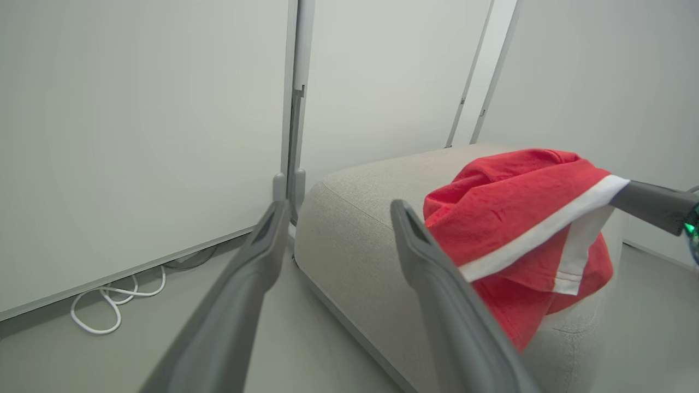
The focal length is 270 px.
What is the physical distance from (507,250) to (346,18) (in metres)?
0.78

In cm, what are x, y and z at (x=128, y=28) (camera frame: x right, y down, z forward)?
(-39.0, -28.1, 44.8)

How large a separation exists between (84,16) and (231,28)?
250mm

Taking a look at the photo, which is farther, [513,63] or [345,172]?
[513,63]

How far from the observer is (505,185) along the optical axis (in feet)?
0.62

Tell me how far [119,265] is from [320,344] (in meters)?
0.50

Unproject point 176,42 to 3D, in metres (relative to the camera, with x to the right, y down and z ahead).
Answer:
(-0.338, -0.284, 0.506)

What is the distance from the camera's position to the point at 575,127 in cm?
116.4

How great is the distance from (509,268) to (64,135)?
686 mm

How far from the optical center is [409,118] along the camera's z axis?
119.0 centimetres

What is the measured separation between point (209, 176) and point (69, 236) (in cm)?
29.3

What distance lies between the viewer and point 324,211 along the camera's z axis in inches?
21.63

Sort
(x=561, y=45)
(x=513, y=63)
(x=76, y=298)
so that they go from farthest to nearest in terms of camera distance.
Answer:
(x=513, y=63), (x=561, y=45), (x=76, y=298)

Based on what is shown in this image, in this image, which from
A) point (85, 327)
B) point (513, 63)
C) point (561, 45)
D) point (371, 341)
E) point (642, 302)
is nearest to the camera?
point (371, 341)

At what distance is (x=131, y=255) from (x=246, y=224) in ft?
0.93

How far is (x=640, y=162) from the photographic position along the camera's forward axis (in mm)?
1040

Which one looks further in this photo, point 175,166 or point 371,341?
point 175,166

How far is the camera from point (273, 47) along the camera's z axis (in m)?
0.65

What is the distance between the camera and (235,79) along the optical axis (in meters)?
0.61

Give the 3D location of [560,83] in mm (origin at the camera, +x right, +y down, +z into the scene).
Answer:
(940, -469, 1159)

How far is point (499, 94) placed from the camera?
136.0 centimetres

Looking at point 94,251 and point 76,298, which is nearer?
point 94,251

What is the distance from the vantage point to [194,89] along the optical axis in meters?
0.56
